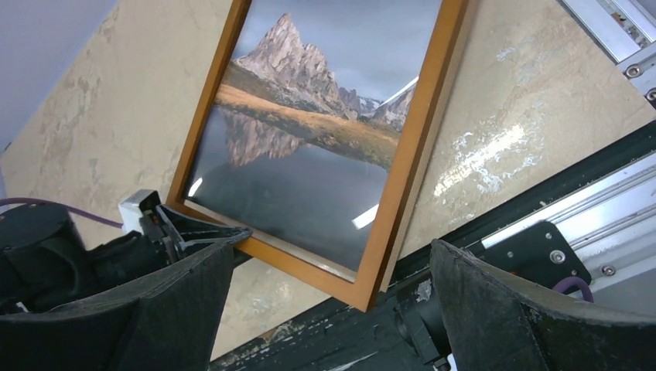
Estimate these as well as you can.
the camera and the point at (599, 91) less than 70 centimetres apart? Yes.
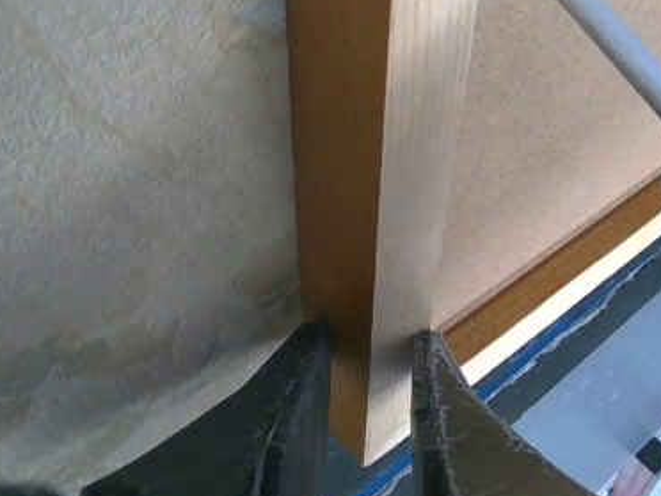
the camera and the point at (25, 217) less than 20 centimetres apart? Yes.
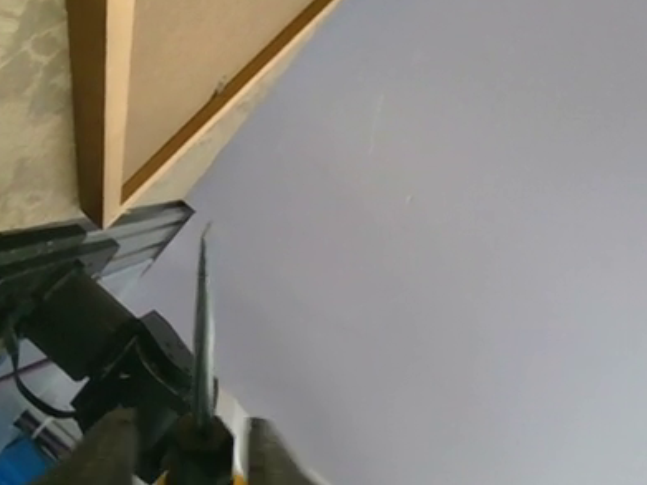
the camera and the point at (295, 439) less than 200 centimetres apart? Yes.
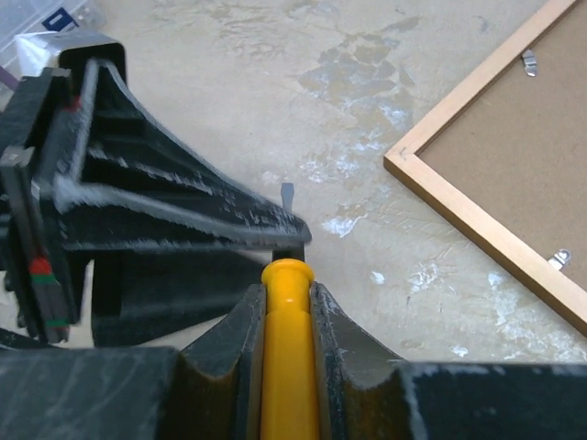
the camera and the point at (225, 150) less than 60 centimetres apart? Yes.
